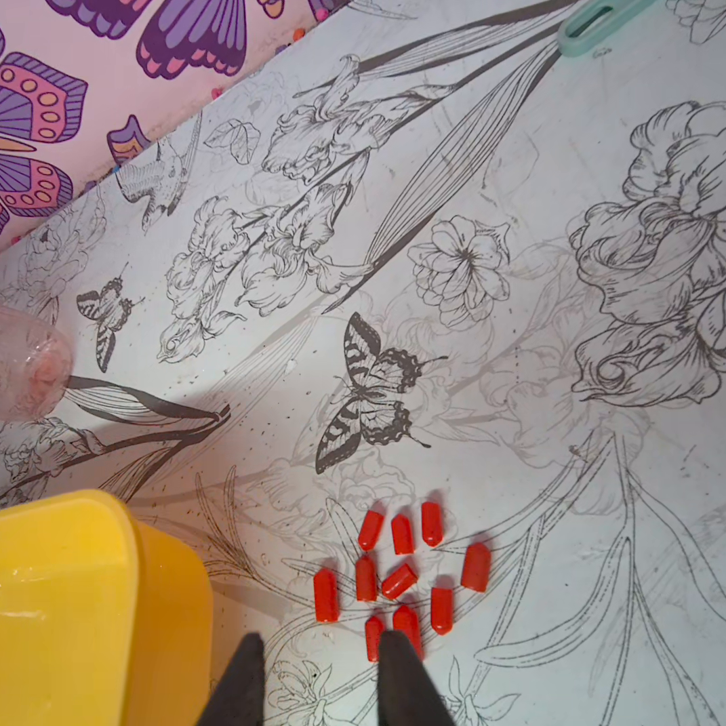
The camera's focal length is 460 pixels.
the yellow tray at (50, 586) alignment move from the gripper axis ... Left by 18.4 cm, then down by 15.4 cm.
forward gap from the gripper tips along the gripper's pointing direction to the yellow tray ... 15.8 cm.
